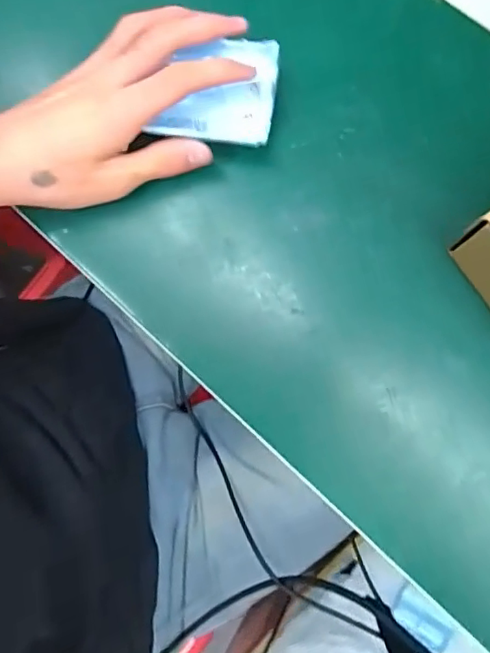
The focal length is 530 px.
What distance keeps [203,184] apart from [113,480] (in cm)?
24.5

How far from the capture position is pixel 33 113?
11.83 inches

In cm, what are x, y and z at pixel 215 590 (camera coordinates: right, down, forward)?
(-1.8, 20.6, 50.5)

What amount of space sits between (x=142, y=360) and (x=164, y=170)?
0.248 metres

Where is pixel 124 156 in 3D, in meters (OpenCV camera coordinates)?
(-0.069, -0.103, 0.310)

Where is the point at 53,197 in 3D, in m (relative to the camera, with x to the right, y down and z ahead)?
(-0.108, -0.079, 0.315)

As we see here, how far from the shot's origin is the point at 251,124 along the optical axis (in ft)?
1.054

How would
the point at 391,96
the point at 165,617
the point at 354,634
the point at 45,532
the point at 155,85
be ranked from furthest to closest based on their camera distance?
1. the point at 354,634
2. the point at 165,617
3. the point at 45,532
4. the point at 391,96
5. the point at 155,85

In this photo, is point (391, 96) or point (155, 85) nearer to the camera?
point (155, 85)

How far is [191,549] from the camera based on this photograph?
0.498m

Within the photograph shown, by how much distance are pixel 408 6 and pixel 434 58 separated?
4.4 centimetres

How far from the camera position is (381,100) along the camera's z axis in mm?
320

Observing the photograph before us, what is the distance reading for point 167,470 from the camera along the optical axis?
506mm

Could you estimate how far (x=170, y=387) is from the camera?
0.530 m

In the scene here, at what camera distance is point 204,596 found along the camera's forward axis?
50.1 centimetres

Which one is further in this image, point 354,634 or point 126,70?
point 354,634

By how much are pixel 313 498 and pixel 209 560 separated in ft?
0.322

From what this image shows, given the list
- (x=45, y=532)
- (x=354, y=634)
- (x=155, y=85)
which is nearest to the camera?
(x=155, y=85)

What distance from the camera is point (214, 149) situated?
1.050 feet

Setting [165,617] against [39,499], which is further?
[165,617]

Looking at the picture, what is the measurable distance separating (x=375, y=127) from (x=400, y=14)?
8.7 cm

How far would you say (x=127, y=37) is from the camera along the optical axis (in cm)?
29.7

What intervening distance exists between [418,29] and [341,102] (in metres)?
0.077
